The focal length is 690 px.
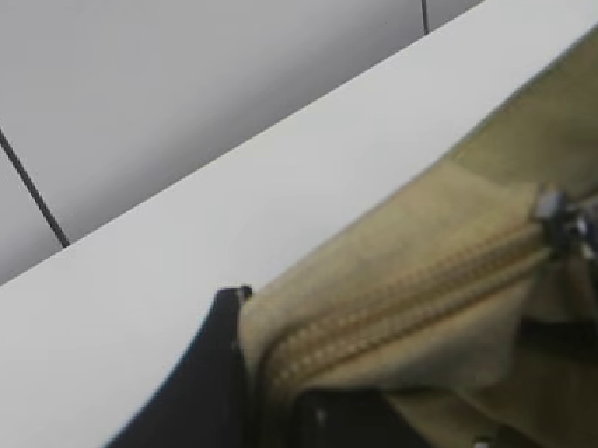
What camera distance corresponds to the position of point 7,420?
38.8cm

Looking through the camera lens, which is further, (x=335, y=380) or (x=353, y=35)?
(x=353, y=35)

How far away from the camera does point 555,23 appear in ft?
1.810

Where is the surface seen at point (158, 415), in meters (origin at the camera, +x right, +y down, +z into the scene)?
(-0.016, 0.022, 0.081)

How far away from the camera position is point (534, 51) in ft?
1.740

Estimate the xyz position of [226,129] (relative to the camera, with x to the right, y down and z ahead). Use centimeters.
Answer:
(-6.0, -7.7, 55.9)

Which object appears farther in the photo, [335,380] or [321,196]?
[321,196]

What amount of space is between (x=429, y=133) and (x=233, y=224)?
15.2 cm

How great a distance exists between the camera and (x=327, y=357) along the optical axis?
0.305 ft

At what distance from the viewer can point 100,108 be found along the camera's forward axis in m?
0.477

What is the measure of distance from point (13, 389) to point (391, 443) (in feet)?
1.233

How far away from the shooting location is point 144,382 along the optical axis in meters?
0.387

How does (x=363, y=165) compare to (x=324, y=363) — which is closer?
(x=324, y=363)

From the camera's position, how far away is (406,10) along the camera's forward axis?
62.3cm

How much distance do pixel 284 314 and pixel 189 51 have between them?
0.436m

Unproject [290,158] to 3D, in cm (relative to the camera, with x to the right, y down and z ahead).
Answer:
(-0.6, -4.7, 50.0)

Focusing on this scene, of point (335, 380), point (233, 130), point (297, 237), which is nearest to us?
point (335, 380)

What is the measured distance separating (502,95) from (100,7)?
288 millimetres

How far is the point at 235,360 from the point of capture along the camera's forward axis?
93 millimetres

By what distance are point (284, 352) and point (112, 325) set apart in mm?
347

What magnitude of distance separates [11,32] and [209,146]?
0.187m

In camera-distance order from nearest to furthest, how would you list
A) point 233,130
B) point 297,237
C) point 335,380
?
point 335,380 → point 297,237 → point 233,130

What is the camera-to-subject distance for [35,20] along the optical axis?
417mm
